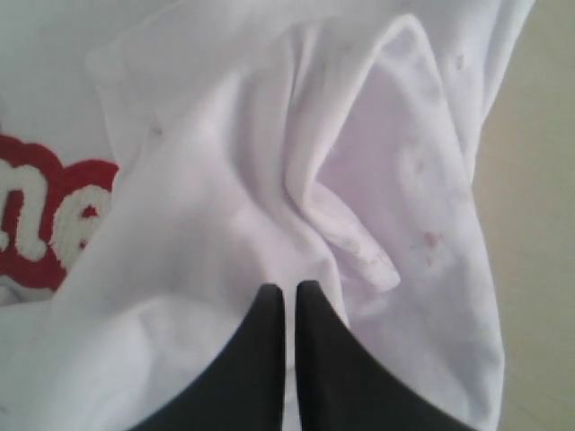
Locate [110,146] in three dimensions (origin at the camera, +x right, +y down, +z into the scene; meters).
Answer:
(-0.078, -0.022, 0.196)

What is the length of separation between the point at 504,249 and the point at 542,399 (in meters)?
0.053

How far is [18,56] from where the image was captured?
0.698ft

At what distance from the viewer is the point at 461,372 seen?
148 mm

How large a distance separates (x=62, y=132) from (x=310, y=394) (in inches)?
7.24

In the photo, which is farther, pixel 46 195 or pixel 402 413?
pixel 46 195

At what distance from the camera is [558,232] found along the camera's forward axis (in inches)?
6.05

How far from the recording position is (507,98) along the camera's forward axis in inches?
6.20

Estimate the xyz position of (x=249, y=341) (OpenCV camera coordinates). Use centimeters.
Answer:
(-0.7, 2.8, 8.6)

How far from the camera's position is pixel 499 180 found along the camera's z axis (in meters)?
0.159

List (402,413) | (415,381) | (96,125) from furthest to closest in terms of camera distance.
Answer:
(96,125) → (415,381) → (402,413)

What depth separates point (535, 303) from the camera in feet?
0.512

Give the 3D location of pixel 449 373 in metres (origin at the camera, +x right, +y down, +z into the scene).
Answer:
(0.054, 0.059, 0.148)

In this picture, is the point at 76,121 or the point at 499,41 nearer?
the point at 499,41

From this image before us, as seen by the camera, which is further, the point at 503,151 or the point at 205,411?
the point at 503,151

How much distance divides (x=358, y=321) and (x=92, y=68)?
0.513 ft

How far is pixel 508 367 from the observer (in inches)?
6.25

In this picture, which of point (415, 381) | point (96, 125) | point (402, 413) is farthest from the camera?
point (96, 125)

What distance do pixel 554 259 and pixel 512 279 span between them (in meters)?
0.015

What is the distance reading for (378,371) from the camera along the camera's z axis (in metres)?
0.077

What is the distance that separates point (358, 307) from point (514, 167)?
7.4 cm

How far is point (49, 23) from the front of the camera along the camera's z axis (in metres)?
0.207

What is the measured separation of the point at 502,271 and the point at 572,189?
3.6 cm
